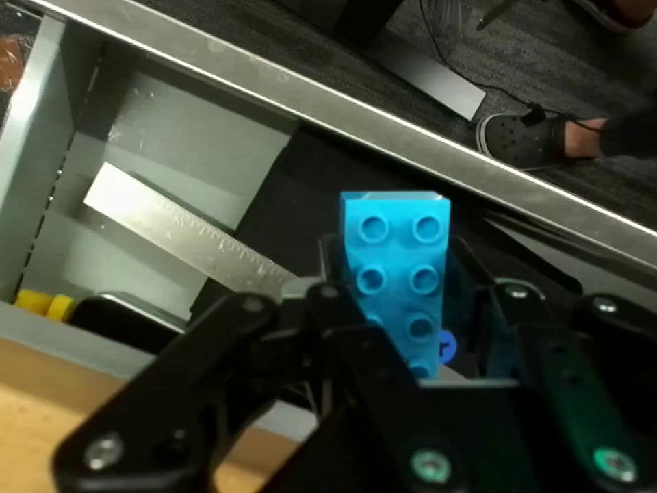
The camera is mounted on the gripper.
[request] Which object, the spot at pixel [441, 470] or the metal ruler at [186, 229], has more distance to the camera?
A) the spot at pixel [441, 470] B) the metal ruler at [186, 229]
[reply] B
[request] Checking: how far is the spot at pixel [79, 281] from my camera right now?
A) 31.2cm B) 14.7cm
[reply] A
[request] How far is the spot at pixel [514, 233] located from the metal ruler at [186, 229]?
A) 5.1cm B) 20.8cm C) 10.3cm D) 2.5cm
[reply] B
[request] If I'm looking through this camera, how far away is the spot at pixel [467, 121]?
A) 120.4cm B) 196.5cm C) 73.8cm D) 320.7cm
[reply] A
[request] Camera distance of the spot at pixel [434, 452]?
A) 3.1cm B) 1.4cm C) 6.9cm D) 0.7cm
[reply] C
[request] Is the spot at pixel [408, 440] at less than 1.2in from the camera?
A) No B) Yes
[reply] A
